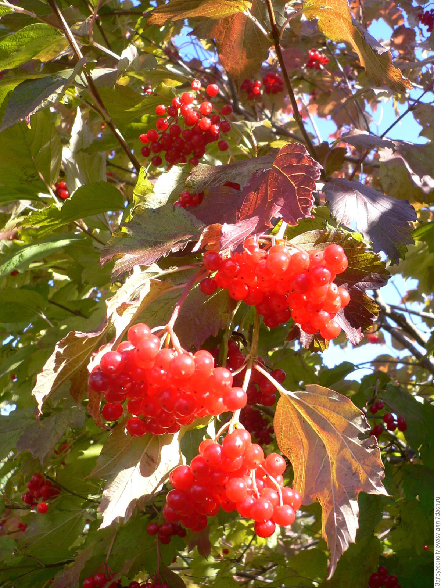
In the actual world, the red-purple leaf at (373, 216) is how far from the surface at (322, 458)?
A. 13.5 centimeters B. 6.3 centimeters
A

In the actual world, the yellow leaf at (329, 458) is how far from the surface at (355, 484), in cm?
1.5 centimeters

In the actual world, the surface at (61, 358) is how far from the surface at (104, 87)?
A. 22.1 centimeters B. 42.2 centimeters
A

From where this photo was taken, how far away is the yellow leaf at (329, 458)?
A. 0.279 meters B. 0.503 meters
A

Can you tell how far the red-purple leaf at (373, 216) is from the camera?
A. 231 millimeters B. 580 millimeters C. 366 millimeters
C

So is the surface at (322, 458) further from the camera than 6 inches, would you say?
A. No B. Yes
B

